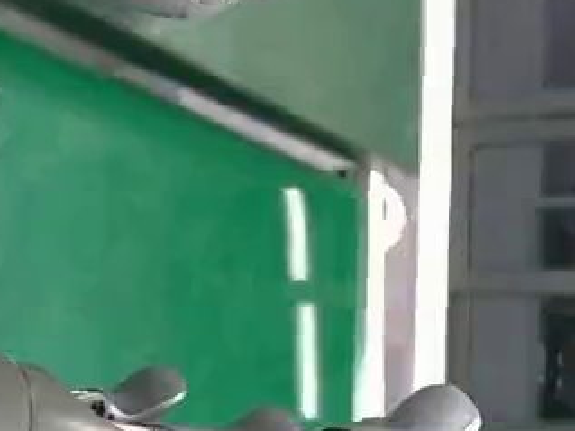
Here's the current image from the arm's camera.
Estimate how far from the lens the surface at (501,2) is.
around 281.0 cm
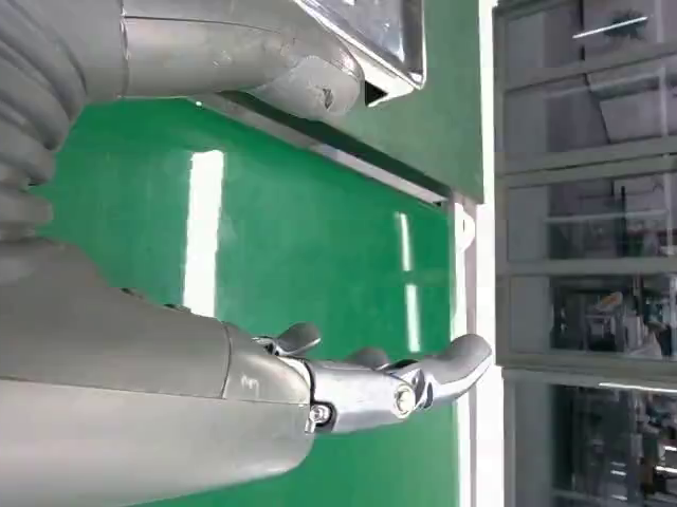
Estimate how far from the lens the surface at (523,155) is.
around 264.8 cm
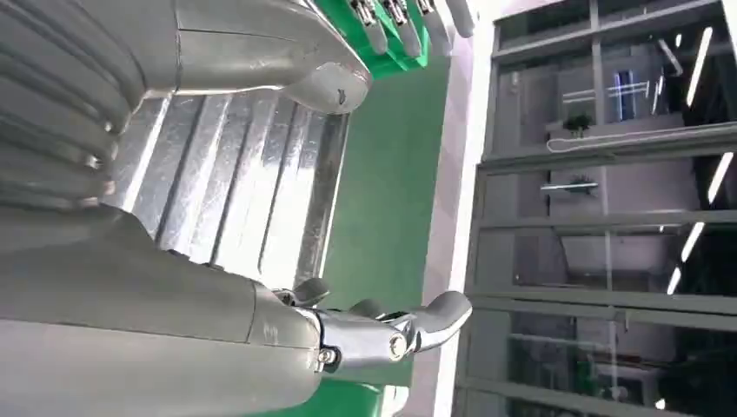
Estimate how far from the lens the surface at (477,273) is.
around 269.6 cm
